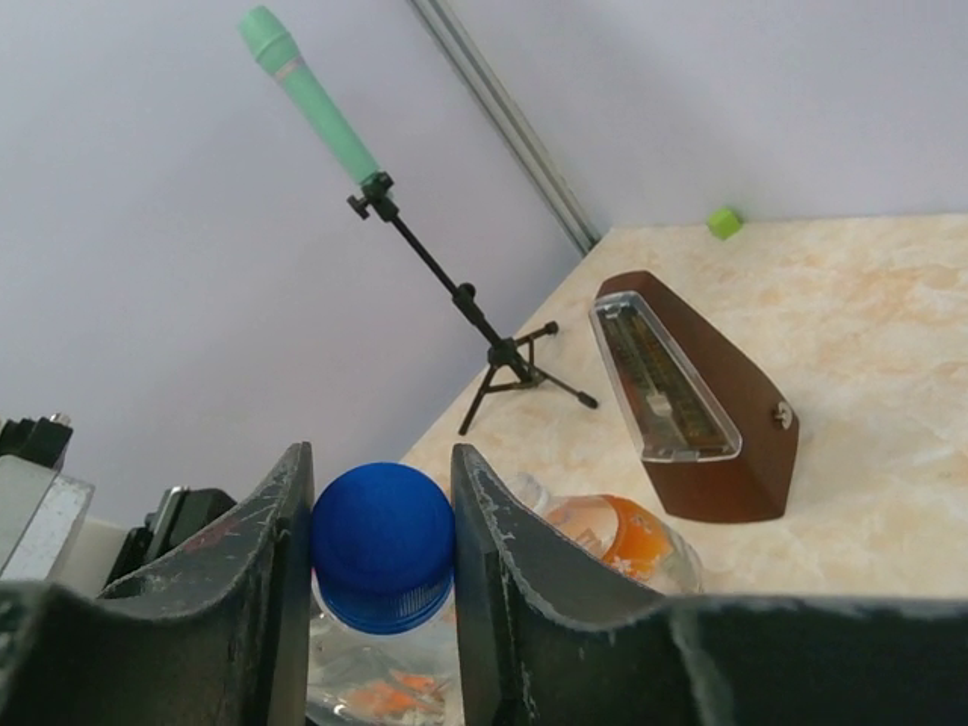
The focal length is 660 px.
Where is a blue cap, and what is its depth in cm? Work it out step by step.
Pixel: (381, 536)
Opposite edges: (382, 463), (382, 634)
Apparent size = 634 - 463 = 171 px
Actual size ≈ 3.0 cm
Distance = focal length · actual size / apparent size = 660 · 3.0 / 171 = 11.6 cm
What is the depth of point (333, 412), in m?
0.886
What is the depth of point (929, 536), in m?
0.400
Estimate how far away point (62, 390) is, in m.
0.747
